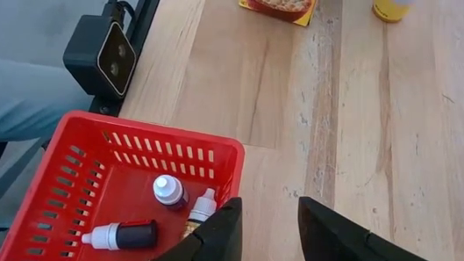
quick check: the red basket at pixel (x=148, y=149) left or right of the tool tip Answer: Relative to the end effector, the red basket at pixel (x=148, y=149) falls on the left.
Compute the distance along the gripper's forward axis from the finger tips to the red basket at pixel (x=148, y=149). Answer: In the gripper's forward direction, the gap from the tips to the red basket at pixel (x=148, y=149) measures 86 mm.
